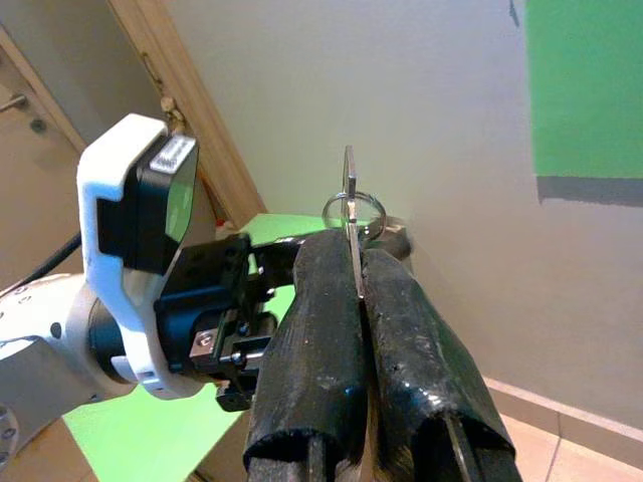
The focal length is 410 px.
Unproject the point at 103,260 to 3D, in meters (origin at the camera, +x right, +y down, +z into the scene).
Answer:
(-0.073, 0.009, 0.135)

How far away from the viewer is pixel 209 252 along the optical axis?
173 mm

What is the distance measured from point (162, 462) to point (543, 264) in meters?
0.623

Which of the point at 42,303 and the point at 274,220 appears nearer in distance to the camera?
the point at 42,303

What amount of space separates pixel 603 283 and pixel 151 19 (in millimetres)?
1006

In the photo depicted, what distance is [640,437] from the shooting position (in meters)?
0.718

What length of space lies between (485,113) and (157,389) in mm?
526

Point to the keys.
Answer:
(354, 205)

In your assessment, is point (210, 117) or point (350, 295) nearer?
point (350, 295)

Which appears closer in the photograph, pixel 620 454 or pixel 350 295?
pixel 350 295

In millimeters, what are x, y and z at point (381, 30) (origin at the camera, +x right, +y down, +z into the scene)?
(83, -292, 575)

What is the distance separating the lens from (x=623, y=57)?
40.8 centimetres

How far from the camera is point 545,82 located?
46.9 centimetres

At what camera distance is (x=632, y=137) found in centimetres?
44.1

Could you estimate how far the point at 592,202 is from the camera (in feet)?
1.716

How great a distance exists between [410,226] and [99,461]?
2.031 ft

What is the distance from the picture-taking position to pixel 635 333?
60.7cm

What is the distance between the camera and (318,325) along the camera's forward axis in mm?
63
